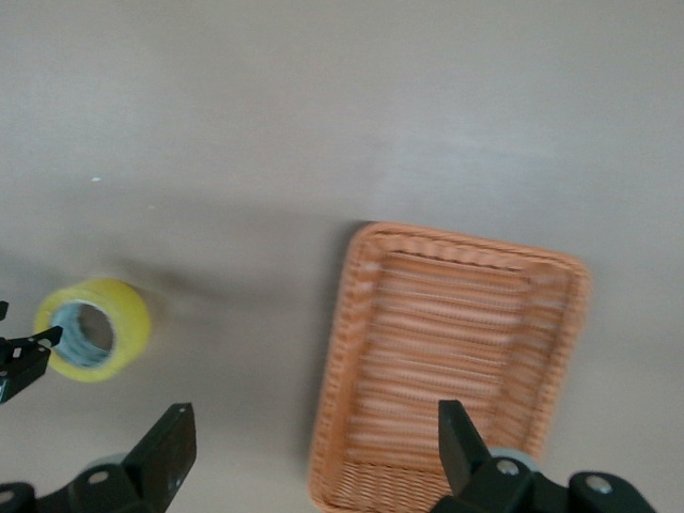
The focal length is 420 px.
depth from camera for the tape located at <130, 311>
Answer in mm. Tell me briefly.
Depth: 462 mm.
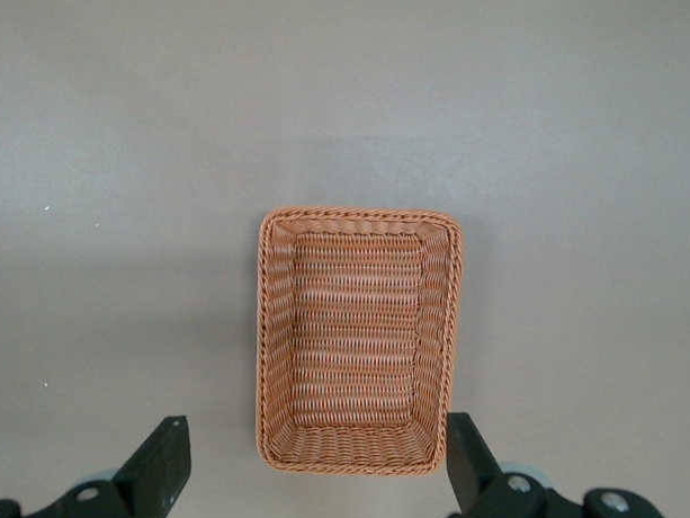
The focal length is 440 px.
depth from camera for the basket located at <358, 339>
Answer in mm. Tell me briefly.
Depth: 591 mm.
